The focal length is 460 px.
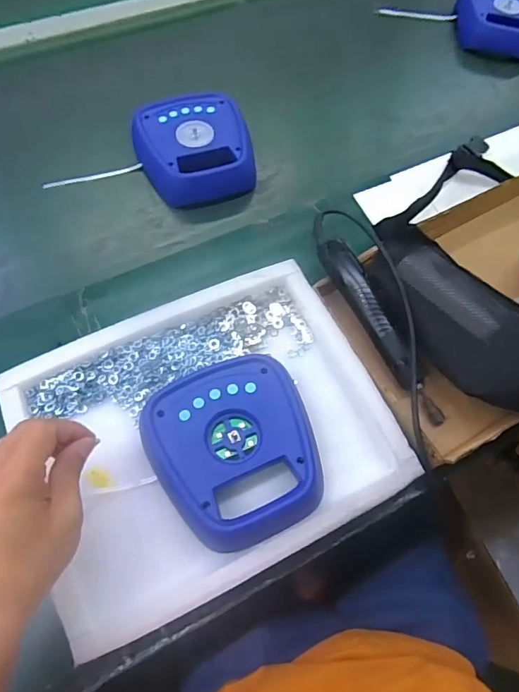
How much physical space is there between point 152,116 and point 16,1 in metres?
0.47

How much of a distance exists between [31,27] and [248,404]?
30.29 inches

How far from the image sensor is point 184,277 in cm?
61.6

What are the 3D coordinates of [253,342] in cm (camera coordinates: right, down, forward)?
(-0.7, -0.3, 52.7)

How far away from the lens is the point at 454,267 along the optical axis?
0.56 metres

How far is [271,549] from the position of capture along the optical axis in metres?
0.42

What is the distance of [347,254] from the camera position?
546 millimetres

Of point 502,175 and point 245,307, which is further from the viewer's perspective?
point 502,175

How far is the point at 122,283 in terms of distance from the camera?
0.59 m

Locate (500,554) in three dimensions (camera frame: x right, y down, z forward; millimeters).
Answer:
(555, 479, 1002)

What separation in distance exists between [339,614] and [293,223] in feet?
1.74

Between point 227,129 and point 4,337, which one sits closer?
point 4,337

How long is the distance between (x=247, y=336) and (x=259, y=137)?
1.588 feet

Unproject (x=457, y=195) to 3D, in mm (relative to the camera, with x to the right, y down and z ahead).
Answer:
(283, -214, 652)

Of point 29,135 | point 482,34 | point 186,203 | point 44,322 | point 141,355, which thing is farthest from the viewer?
point 482,34

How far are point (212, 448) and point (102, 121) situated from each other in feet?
2.10

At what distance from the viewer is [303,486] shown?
0.42 meters

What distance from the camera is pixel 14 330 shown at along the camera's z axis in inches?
21.56

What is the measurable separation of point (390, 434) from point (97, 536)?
302 millimetres

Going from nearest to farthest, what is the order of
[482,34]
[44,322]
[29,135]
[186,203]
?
1. [44,322]
2. [186,203]
3. [29,135]
4. [482,34]

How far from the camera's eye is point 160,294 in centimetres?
60.0

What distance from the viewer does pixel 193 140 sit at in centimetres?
65.8

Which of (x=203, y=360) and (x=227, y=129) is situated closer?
(x=203, y=360)
